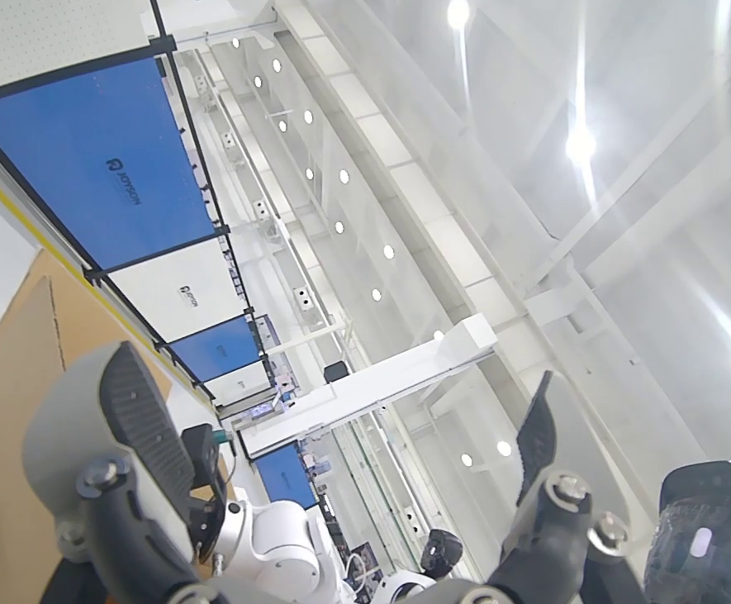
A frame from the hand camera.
In this image, the depth of the point at (157, 166) is roughly 2.55 m.
Looking at the point at (438, 94) and the point at (125, 72), the camera sits closer to the point at (125, 72).
The segment joining the point at (728, 241) and the point at (438, 94) has a length of 3.74 m.
Relative to the camera, the point at (689, 310) sits at a depth of 3.84 m.
